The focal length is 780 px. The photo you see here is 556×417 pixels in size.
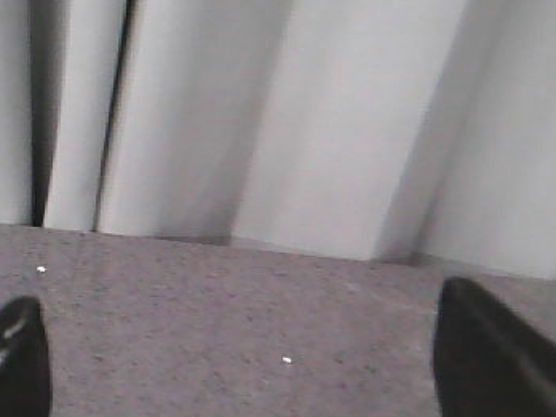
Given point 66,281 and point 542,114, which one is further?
point 542,114

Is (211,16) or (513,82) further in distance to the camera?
(513,82)

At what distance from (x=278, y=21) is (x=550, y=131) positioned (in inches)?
9.29

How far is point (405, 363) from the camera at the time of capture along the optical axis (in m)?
0.603

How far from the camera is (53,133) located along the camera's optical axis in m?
0.599

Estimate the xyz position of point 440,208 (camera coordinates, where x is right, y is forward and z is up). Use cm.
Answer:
(14.3, 70.8, 0.1)

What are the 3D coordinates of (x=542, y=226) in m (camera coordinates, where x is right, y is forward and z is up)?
(0.223, 0.688, -0.014)

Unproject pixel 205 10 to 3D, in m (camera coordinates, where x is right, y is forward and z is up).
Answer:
(-0.051, 0.543, 0.139)

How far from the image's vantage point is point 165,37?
541 millimetres

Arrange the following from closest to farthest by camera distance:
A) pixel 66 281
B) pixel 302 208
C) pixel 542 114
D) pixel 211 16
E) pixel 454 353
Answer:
pixel 454 353, pixel 211 16, pixel 66 281, pixel 542 114, pixel 302 208

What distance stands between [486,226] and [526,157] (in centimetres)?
7.7

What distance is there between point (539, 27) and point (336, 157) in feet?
0.599

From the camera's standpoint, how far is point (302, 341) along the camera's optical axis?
1.968 feet

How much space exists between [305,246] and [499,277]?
16.8cm

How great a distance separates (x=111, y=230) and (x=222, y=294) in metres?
0.110

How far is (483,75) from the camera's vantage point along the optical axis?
2.046 ft

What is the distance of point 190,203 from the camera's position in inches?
26.08

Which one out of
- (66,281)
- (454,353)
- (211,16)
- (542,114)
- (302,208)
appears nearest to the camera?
(454,353)

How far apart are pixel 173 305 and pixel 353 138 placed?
0.191 metres

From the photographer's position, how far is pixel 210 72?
58.3 centimetres

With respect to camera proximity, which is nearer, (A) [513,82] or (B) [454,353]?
(B) [454,353]

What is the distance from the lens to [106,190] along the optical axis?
628 mm

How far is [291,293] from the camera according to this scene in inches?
25.04
